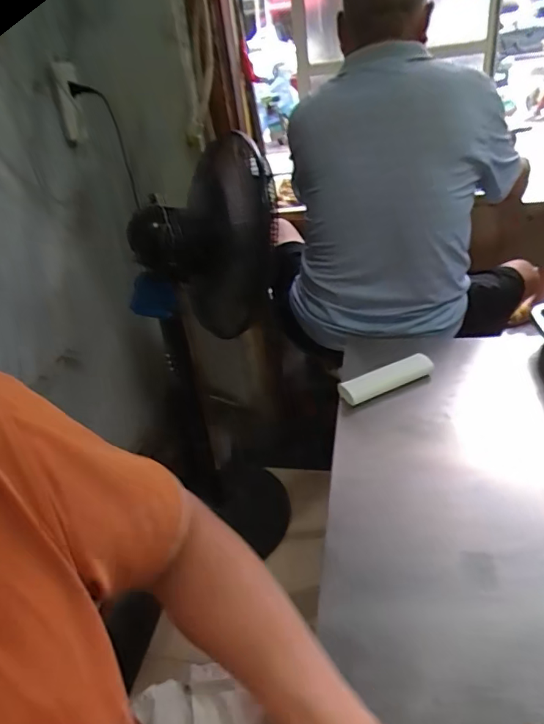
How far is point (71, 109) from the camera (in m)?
1.088
